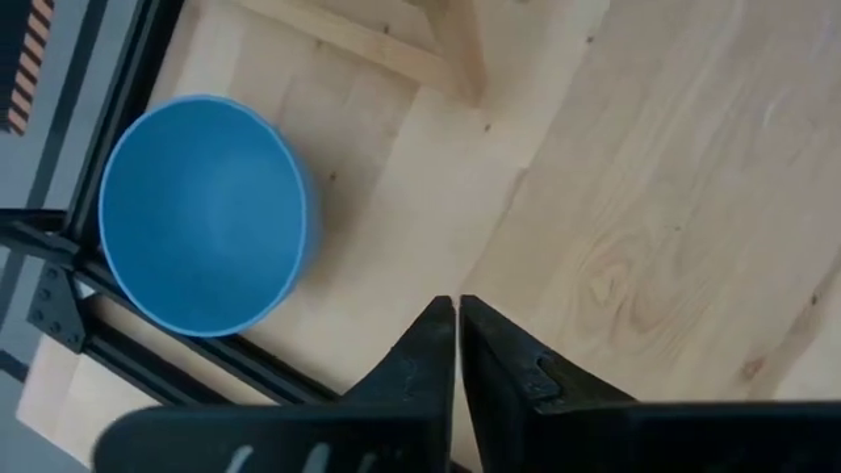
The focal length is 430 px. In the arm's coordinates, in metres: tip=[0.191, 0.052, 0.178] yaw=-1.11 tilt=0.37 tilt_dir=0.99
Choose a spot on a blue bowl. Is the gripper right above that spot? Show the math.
Blue bowl: at (212, 222)
Going straight down, the gripper lands at: (491, 258)
Gap right in the picture ≈ -0.213 m
Gap up in the picture ≈ 0.027 m
Picture right, in the arm's axes = (cos(yaw), sin(yaw)) = (cos(-1.11), sin(-1.11)) = (0.445, -0.896)
Picture up, in the arm's axes = (-sin(yaw), cos(yaw)) = (0.896, 0.445)
Move = gap right × picture right + gap up × picture up = -0.213 × (0.445, -0.896) + 0.027 × (0.896, 0.445) = (-0.071, 0.203) m
New position = tip + move = (0.191, 0.052) + (-0.071, 0.203) = (0.120, 0.255) m
Length of the move = √((-0.071)² + 0.203²) = 0.215 m
Lined up (within 0.02 m)? 0.215 ≥ 0.02, so no
